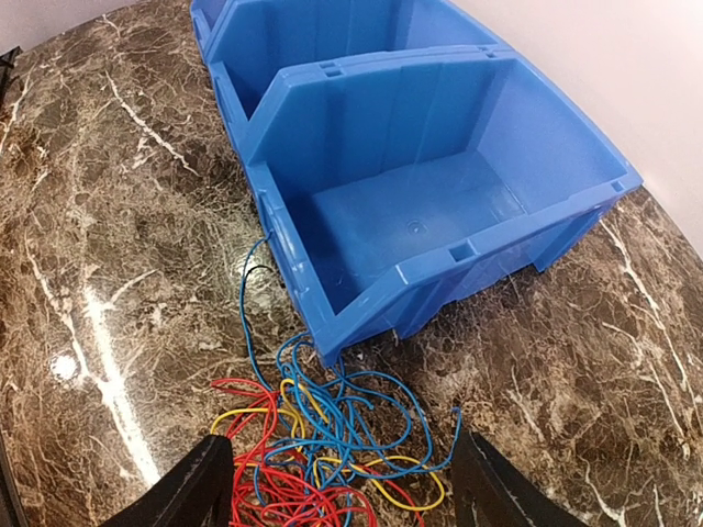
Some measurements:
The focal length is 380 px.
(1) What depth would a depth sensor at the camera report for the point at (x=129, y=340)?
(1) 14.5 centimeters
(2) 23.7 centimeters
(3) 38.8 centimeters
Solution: (2) 23.7 centimeters
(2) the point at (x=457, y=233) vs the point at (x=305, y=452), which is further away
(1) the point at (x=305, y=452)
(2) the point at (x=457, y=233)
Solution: (2) the point at (x=457, y=233)
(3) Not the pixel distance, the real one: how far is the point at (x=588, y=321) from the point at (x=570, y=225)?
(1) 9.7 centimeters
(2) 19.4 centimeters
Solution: (1) 9.7 centimeters
